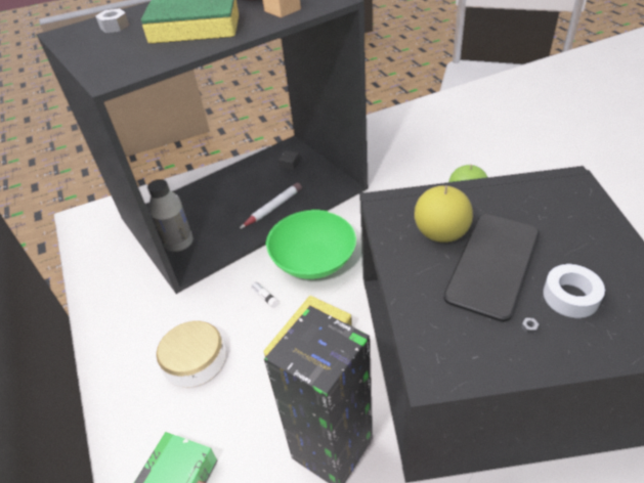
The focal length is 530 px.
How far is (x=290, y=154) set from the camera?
987 mm

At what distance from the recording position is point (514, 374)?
475 mm

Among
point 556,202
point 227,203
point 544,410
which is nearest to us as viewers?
point 544,410

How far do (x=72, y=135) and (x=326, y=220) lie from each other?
226.6cm

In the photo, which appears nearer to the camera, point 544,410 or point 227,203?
point 544,410

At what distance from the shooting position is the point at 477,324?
20.34 inches

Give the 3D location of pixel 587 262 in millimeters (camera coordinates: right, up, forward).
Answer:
(285, -23, 561)

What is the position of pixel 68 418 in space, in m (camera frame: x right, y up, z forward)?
(-0.408, -0.284, 0.874)

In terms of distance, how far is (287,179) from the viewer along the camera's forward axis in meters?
0.965

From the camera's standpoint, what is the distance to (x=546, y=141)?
100.2cm

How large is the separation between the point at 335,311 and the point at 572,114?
70.2 cm

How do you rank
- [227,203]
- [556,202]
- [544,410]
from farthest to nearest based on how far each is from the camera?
1. [227,203]
2. [556,202]
3. [544,410]

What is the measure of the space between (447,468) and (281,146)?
2.211ft

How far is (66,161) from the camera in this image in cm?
251.8

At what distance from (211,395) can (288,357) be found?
0.258 m

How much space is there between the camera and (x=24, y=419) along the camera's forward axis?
0.699m

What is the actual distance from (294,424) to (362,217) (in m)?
0.271

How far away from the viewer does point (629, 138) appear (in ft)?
3.245

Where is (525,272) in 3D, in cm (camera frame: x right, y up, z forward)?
(21.4, -3.3, 54.9)

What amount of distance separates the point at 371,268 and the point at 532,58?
1.995 metres

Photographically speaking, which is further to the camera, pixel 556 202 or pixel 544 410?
pixel 556 202

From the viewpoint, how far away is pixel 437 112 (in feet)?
3.624
